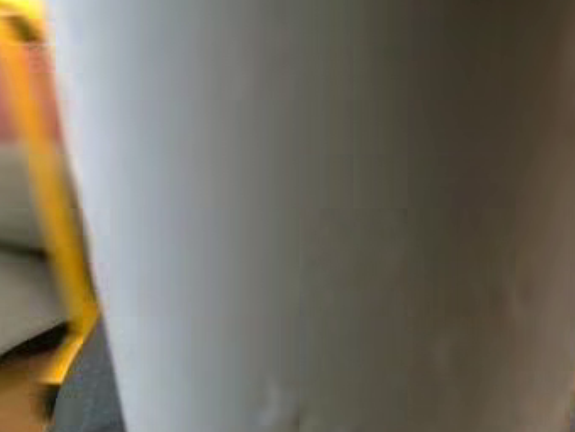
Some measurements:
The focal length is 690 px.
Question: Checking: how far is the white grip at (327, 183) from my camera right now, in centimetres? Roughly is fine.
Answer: 4 cm.

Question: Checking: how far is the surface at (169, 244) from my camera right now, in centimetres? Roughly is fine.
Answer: 5 cm.

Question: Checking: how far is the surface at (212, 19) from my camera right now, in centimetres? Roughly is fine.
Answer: 4 cm.

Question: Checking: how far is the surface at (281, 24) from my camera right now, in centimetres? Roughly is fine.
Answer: 4 cm.

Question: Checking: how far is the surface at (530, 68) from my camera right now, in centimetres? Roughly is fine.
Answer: 4 cm.

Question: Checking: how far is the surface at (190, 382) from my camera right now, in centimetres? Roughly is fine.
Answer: 5 cm.

